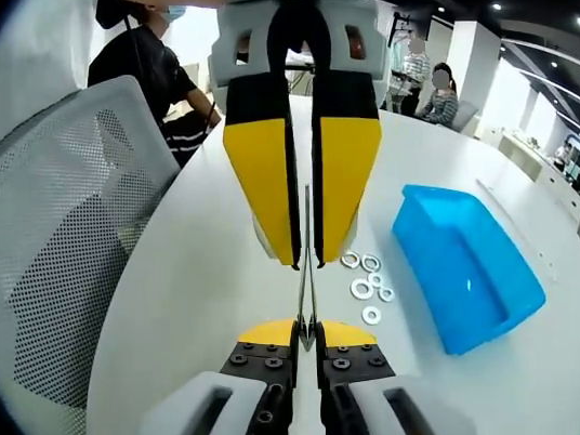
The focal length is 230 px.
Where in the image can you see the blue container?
[498,320]

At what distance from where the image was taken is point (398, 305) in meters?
0.16

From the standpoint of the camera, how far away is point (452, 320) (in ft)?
0.41

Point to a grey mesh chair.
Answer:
(50, 235)

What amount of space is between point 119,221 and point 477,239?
414 millimetres

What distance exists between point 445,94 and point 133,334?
8.016ft

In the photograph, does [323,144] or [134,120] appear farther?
[134,120]

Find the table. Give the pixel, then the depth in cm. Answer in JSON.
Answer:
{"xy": [206, 279], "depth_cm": 16.9}

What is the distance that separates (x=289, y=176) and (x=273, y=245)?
0.02m

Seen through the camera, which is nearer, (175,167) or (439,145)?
(175,167)

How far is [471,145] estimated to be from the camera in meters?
0.62

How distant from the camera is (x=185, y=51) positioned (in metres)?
2.96

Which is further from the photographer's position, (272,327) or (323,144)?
(272,327)

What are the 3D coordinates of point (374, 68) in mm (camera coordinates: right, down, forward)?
(31, -57, 69)

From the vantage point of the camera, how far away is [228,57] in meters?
0.07

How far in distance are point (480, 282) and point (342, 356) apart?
0.21m

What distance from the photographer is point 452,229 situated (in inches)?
9.32

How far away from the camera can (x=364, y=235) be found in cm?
22.2

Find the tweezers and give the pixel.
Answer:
[305, 247]

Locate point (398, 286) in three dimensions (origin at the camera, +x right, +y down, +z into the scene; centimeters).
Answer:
(9.4, 6.1, 17.7)

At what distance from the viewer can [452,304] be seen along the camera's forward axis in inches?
5.12
